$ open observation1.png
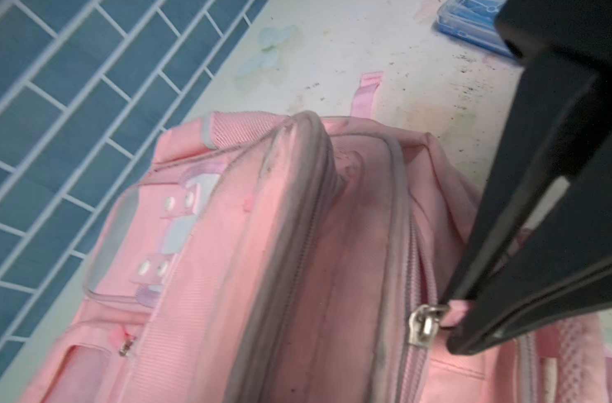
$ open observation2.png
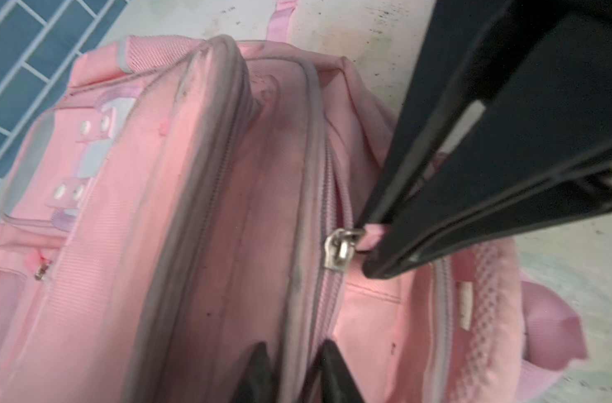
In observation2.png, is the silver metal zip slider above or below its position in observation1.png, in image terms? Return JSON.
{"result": "above"}
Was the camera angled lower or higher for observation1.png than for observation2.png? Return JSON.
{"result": "higher"}
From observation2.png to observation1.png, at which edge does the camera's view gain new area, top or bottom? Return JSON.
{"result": "top"}
